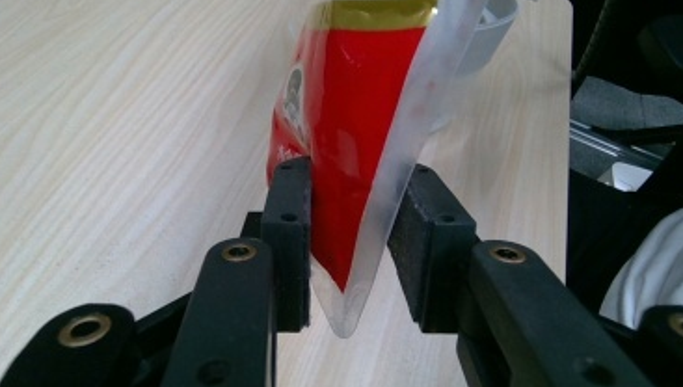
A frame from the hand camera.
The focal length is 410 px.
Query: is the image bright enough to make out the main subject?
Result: Yes, the main subject is well lit and easy to make out.
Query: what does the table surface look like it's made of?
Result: It looks like light wood or a wood-grain laminate.
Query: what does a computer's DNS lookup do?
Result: It translates a domain name into an IP address.
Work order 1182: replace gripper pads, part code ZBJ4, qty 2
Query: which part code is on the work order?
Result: The part code is ZBJ4.
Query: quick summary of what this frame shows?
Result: A black two-jaw gripper has its fingers on either side of a red and gold plastic pouch with a clear edge, above a light wood-grain table, with dark clutter off to the right.
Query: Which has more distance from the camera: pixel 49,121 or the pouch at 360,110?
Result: Pixel 49,121
